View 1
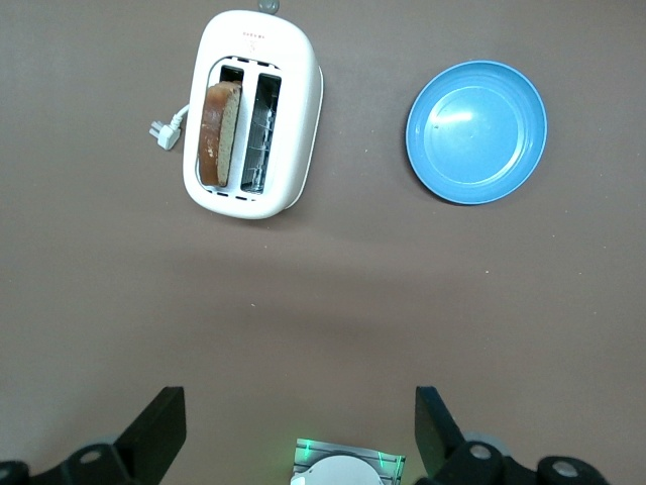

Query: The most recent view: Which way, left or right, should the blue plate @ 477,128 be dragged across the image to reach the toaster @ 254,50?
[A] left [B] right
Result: [A]
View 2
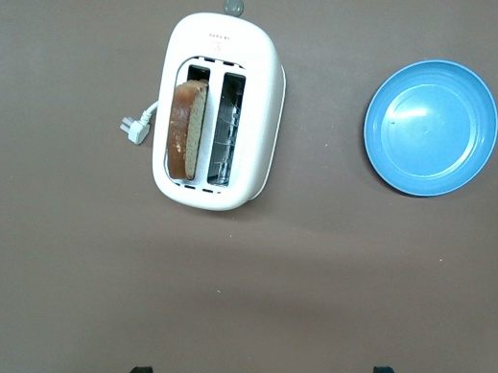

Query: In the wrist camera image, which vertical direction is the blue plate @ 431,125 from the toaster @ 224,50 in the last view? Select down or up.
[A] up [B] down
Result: [B]
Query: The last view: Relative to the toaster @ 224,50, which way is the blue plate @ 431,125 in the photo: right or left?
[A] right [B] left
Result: [A]
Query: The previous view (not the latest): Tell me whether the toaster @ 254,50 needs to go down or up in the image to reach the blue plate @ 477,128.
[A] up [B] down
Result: [B]
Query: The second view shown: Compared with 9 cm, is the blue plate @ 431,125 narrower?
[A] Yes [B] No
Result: [B]
